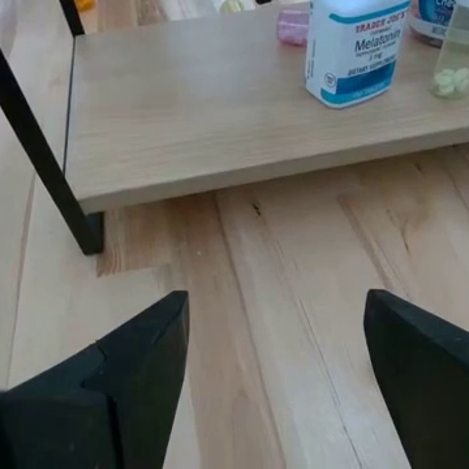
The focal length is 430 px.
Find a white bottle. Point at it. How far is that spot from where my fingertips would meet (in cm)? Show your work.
Where the fingertips would meet: pixel (286, 309), depth ≈ 10.9 cm
White bottle: pixel (355, 34), depth ≈ 22.8 cm
Ahead = object depth - fingertip depth = 22.8 - 10.9 = 11.9 cm
Right of the fingertips ≈ 4.8 cm
Down from the fingertips ≈ -12.6 cm
Total distance = √(ahead² + right² + down²) = √(11.9² + 4.8² + (-12.6)²) = 18.0 cm
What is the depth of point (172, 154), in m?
0.243
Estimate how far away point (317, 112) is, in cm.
26.4
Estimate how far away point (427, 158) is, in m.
0.301
